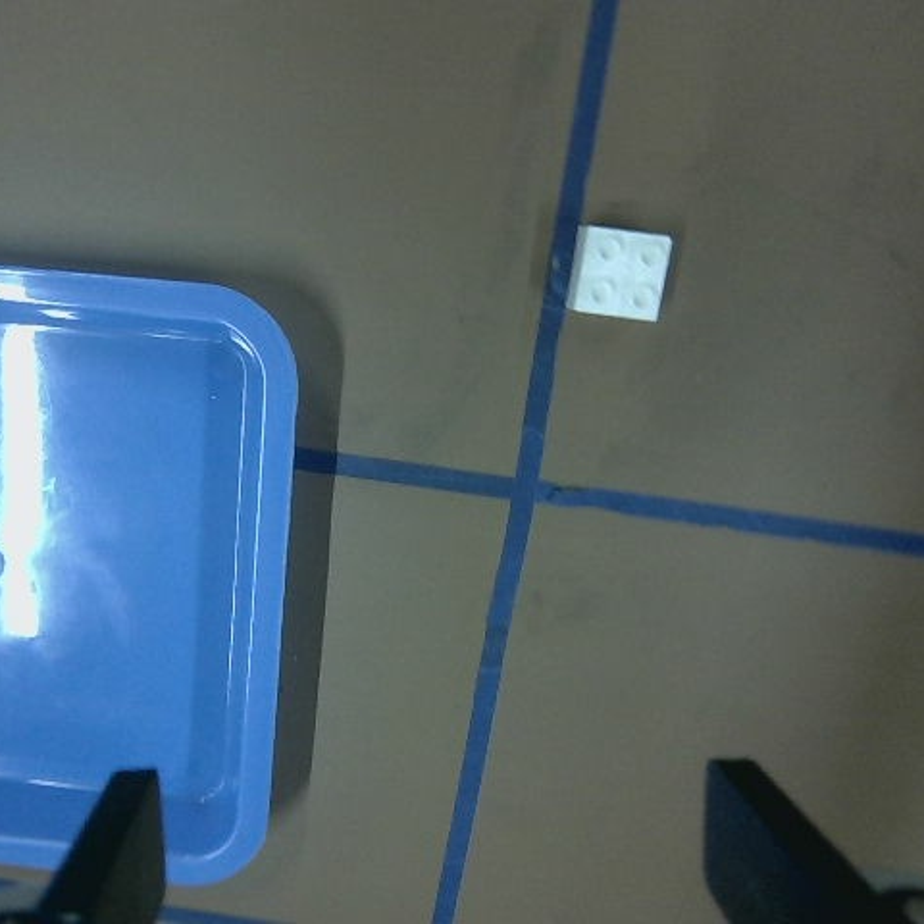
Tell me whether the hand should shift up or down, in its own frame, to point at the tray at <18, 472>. You'd move up.
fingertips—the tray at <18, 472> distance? 11.5 inches in a straight line.
